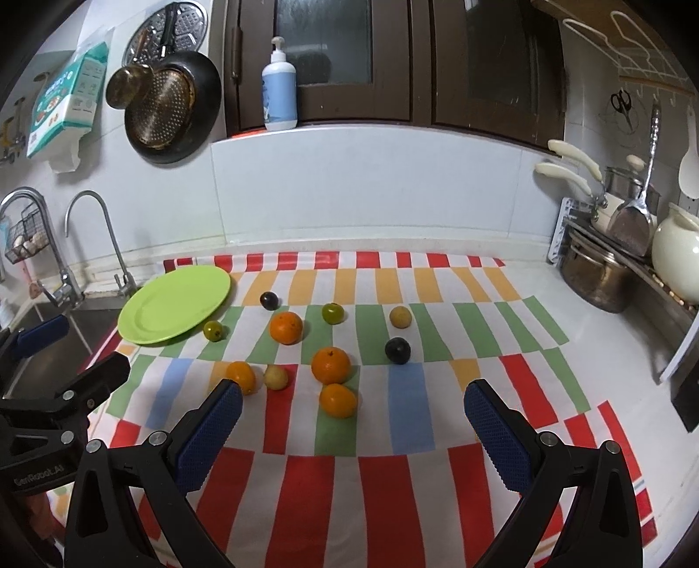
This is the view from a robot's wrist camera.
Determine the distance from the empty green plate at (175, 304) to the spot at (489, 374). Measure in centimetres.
About 48.2 cm.
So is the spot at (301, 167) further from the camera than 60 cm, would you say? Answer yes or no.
No.
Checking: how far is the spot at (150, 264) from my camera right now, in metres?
About 0.486 m.
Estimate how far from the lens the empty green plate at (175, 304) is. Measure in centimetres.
About 38.9 cm.
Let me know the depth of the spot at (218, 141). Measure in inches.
About 15.0 in.
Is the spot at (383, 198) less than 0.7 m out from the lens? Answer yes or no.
Yes.
